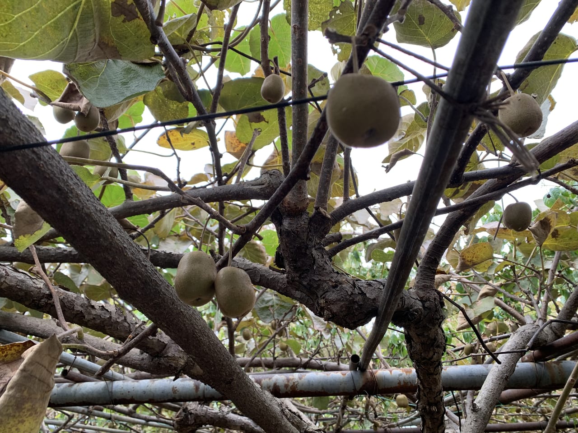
Estimate the real-world distance between the cluster of two kiwi fruit at [214, 284] and the thin twig at [50, 288]. [inches]

8.9 inches

what is distance of the yellowing leaf at [184, 139] to the camera
[inches]

37.6 inches

For the green leaf at [114, 80] and the kiwi fruit at [362, 110], which is farther from the camera?

the green leaf

